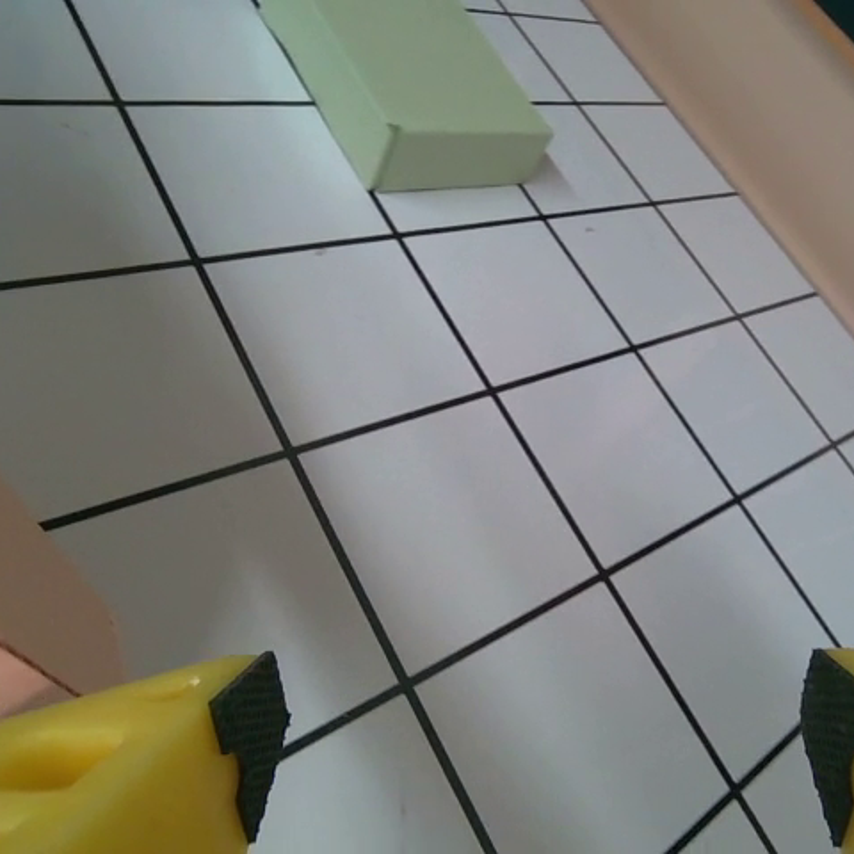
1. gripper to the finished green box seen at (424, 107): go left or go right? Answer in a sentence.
The lateral correction needed for the finished green box seen at (424, 107) is to the left.
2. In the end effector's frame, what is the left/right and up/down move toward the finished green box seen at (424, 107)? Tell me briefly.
Move 0.056 metres left and 0.062 metres up.
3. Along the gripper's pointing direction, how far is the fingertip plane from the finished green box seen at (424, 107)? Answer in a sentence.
Projected onto the approach axis, the distance from the fingertips to the finished green box seen at (424, 107) comes to 0.328 metres.
